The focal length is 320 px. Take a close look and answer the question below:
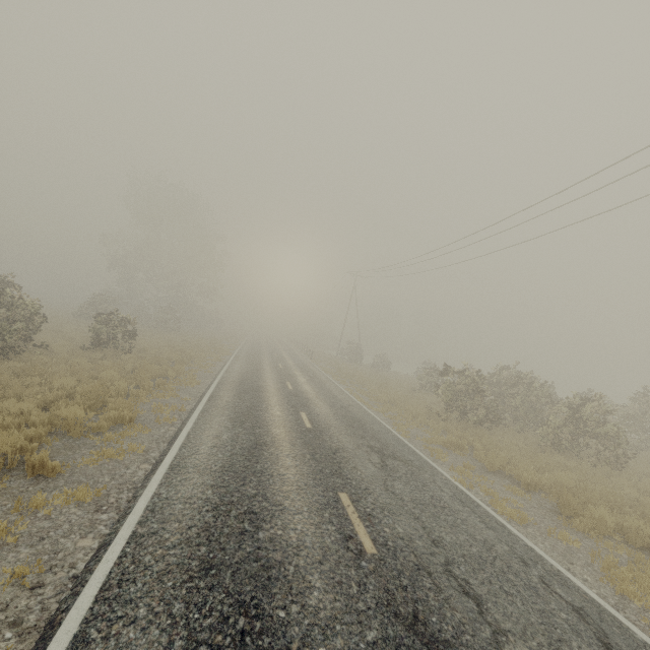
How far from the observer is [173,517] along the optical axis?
16.8ft

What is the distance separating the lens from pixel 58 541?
4465 millimetres

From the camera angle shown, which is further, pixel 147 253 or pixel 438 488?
pixel 147 253

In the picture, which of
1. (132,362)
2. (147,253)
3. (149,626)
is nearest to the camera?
(149,626)

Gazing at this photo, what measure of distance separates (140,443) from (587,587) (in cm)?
934

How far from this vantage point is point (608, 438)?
13.2m

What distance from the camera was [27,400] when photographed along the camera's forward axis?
855 cm

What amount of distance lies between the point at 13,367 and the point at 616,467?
23236 millimetres

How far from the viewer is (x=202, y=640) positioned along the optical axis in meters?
3.28

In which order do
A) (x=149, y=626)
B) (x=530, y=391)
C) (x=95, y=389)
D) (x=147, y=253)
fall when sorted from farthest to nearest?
(x=147, y=253) → (x=530, y=391) → (x=95, y=389) → (x=149, y=626)

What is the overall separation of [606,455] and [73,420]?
19.7 meters

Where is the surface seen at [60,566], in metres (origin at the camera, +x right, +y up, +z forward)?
(-3.32, -3.02, 4.07)

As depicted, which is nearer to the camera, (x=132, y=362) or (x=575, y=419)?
(x=575, y=419)

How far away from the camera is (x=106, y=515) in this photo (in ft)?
16.8

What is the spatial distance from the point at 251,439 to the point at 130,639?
5651 millimetres

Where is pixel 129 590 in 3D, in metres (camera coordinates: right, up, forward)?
(-2.24, -3.05, 3.73)

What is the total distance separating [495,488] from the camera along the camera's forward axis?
30.7 feet

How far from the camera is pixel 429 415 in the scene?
57.9 feet

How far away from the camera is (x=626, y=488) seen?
34.8ft

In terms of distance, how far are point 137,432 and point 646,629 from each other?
34.6 feet

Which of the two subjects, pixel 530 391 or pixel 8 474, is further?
pixel 530 391

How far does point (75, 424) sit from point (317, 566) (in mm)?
7365
